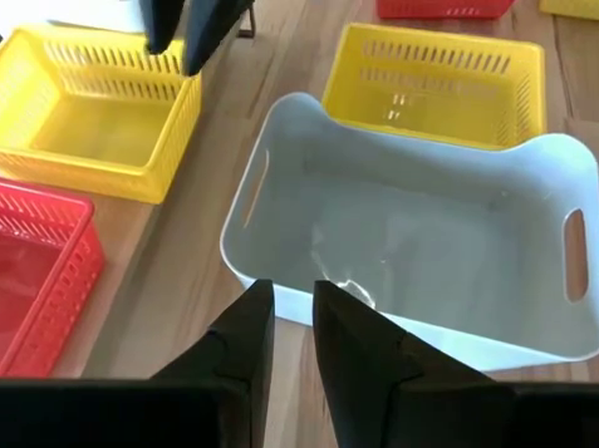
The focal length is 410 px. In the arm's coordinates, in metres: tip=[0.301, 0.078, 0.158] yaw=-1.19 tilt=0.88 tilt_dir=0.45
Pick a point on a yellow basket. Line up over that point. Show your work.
Yellow basket: at (74, 112)
Where the gripper would land: (304, 397)
Gap right in the picture ~ -0.201 m
Gap up in the picture ~ 0.248 m
Picture right, in the arm's axes = (cos(yaw), sin(yaw)) = (cos(-1.19), sin(-1.19)) = (0.372, -0.928)
Picture up, in the arm's axes = (-sin(yaw), cos(yaw)) = (0.928, 0.372)
Move = gap right * picture right + gap up * picture up = -0.201 * (0.372, -0.928) + 0.248 * (0.928, 0.372) = (0.155, 0.279) m
Target = tip + move = (0.301, 0.078) + (0.155, 0.279) = (0.456, 0.357) m
Distance to move = sqrt(0.155**2 + 0.279**2) = 0.319 m
Already lined up (within 0.02 m)? 0.319 >= 0.02, so no
